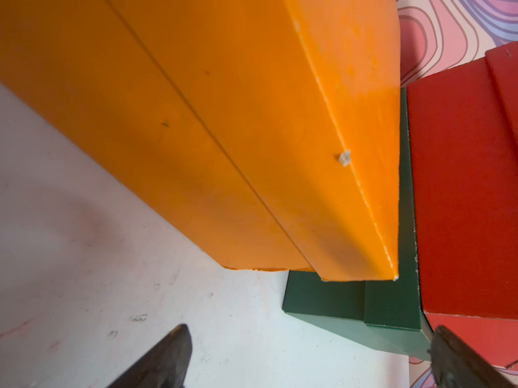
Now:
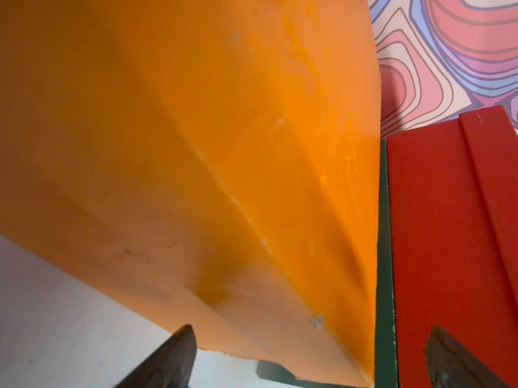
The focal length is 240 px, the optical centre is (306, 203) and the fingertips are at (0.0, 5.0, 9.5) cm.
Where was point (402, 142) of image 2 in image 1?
[422, 88]
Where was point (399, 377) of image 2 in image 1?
[421, 300]
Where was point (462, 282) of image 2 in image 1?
[488, 212]
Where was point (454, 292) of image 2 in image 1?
[479, 221]
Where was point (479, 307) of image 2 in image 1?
[506, 232]
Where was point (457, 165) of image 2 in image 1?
[482, 102]
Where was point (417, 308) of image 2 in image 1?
[440, 240]
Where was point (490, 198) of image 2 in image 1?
out of view
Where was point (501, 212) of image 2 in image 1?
out of view
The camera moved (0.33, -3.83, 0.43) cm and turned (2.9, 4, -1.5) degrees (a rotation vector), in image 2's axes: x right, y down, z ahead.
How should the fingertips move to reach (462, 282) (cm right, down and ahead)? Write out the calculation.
Same point in image 1: (488, 212)
Lens distortion: small
Without the rotation = (488, 212) rotated by (-2.9, -4, 1.5) degrees = (463, 228)
Disparity in y = 228 − 282 = -54 px
Pixels from centre = 228 − 203 = 25 px
Depth = (focal length × move down − pixels from centre × move ahead) ÷ disparity = (240 × (-3.83) − 25 × 0.43) ÷ (-54) = (-919.2 − 10.75) ÷ (-54) = -929.95 ÷ (-54) = 17.2 cm
Right of the camera ≈ 11.3 cm
Down from the camera ≈ 5.3 cm
Offset = (right, down, depth) − fingertips = (11.3, 5.3, 17.2) − (0.0, 5.0, 9.5) = (11.3, 0.3, 7.7) cm
Would the fingertips close on that exact spot? no
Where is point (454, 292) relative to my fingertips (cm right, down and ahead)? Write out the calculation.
Same point in image 1: (479, 221)
Lens distortion: small, but non-square pixels can throw off triangulation
Depth ≈ 18.0 cm
Right of the camera ≈ 11.1 cm
Down from the camera ≈ 6.2 cm
Offset = (right, down, depth) − fingertips = (11.1, 6.2, 18.0) − (0.0, 5.0, 9.5) = (11.1, 1.2, 8.5) cm
Would the fingertips close on that exact spot? no
